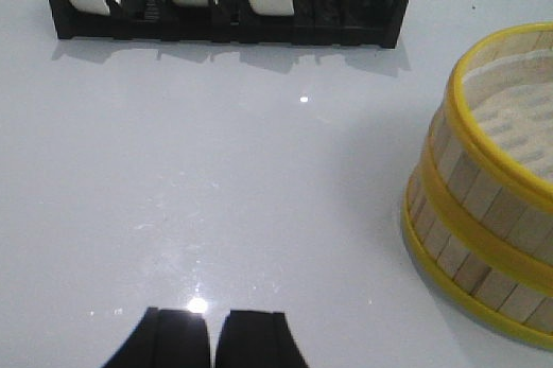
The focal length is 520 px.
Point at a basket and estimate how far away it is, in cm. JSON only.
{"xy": [479, 198], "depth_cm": 33.8}
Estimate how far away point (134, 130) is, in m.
0.529
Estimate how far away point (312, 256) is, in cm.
42.8
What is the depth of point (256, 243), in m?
0.436
